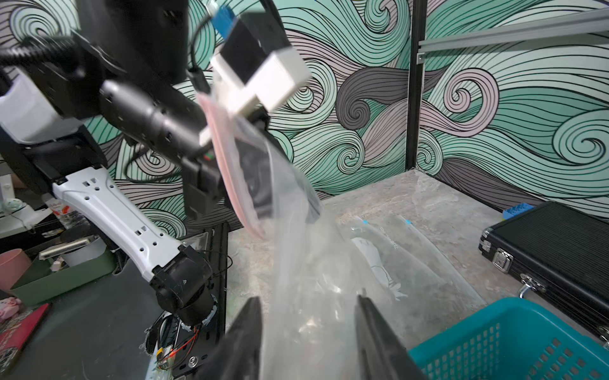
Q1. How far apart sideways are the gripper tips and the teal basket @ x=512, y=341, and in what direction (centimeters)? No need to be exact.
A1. right: 27 cm

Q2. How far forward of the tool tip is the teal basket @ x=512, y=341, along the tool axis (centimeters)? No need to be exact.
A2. approx. 11 cm

